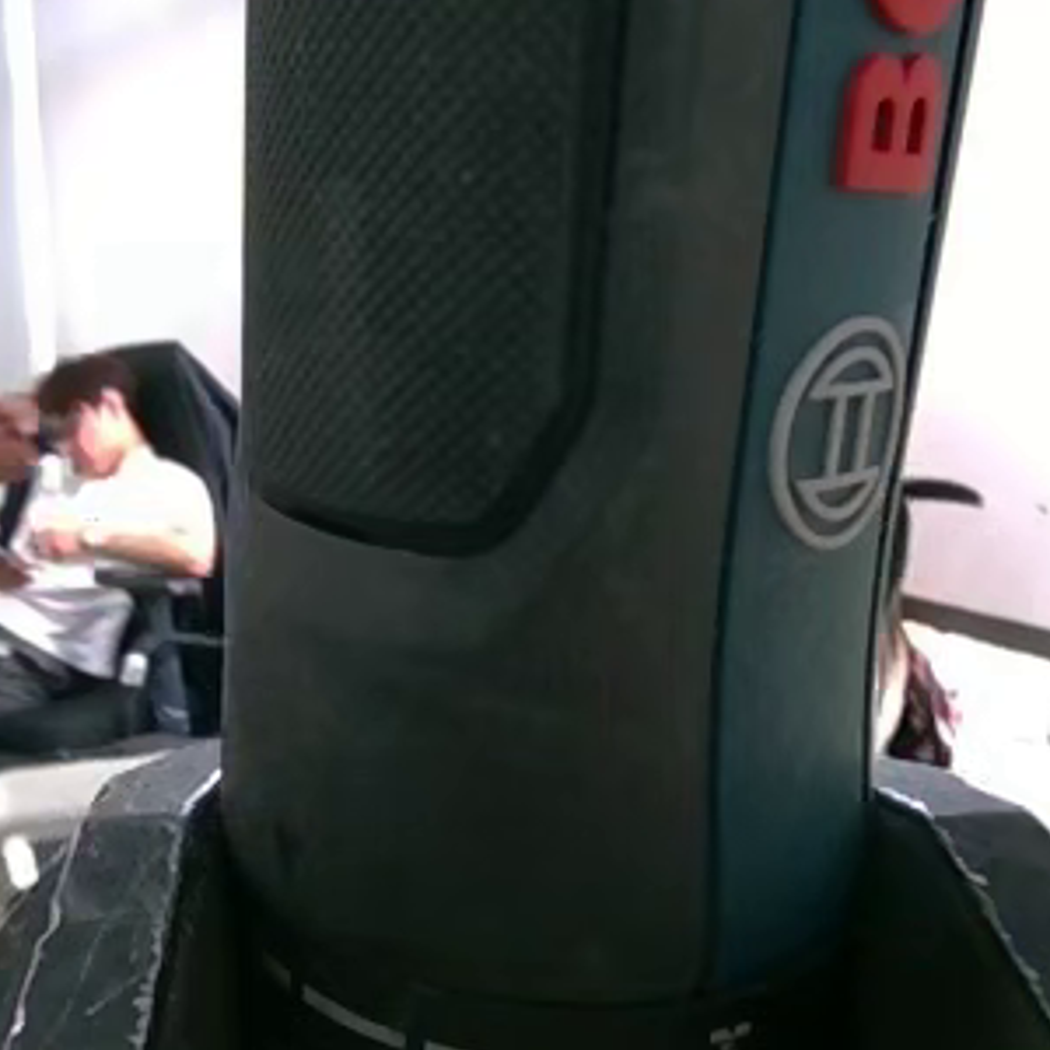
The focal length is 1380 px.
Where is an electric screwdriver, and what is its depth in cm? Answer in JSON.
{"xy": [607, 89], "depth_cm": 5.9}
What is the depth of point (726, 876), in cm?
7.1
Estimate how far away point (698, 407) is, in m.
0.063
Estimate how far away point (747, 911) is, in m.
0.072
